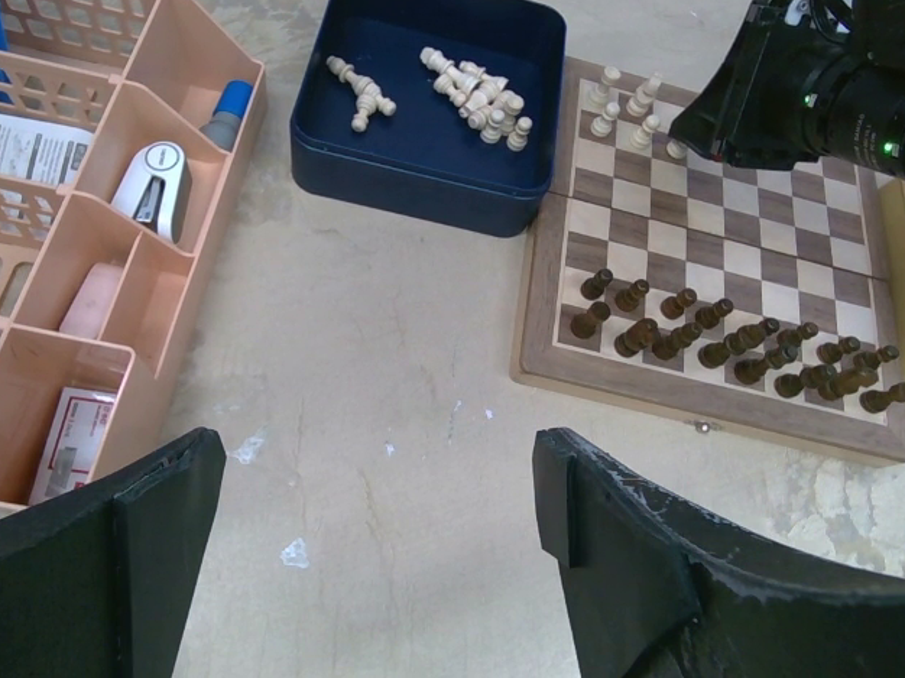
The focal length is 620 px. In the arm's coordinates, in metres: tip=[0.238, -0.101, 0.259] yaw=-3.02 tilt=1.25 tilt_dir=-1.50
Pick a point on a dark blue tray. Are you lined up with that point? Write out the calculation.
Dark blue tray: pixel (418, 187)
Spot straight below the gripper: (341, 542)
Offset right in the image ≈ 0.040 m
Offset up in the image ≈ 0.230 m
Image right, in the arm's axes = (cos(yaw), sin(yaw)) = (cos(-3.02), sin(-3.02)) = (-0.993, -0.121)
Image up, in the arm's axes = (-sin(yaw), cos(yaw)) = (0.121, -0.993)
Move = offset right × image right + offset up × image up = 0.040 × (-0.993, -0.121) + 0.230 × (0.121, -0.993) = (-0.012, -0.233) m
Goal = tip + move = (0.238, -0.101) + (-0.012, -0.233) = (0.226, -0.334) m
Length of the move = √((-0.012)² + (-0.233)²) = 0.233 m
Lined up (within 0.02 m)? 0.233 ≥ 0.02, so no
